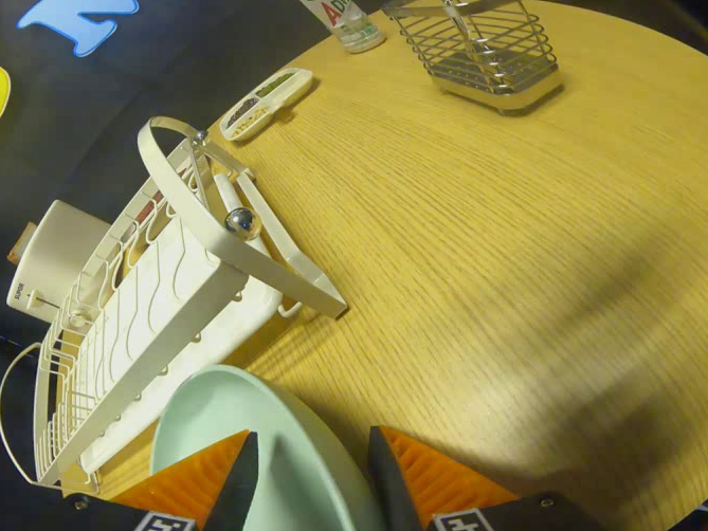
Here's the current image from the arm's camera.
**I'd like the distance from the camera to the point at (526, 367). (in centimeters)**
It's roughly 12.8 cm from the lens.

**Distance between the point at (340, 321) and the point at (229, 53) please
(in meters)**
Roughly 0.741 m in a straight line.

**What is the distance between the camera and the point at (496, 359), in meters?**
Depth: 0.138 m.

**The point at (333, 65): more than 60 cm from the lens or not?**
No.

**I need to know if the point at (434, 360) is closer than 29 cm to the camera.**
Yes.

